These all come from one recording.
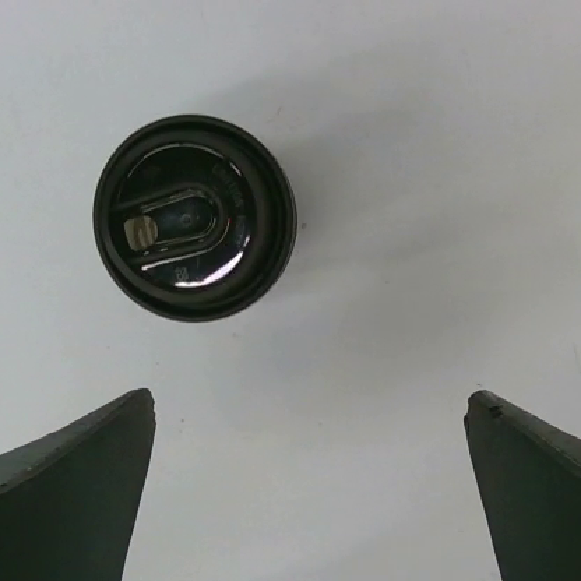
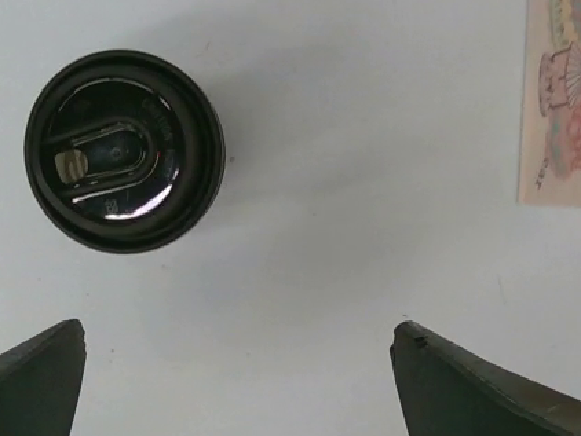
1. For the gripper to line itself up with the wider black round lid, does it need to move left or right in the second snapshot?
left
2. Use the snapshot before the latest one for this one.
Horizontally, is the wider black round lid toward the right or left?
left
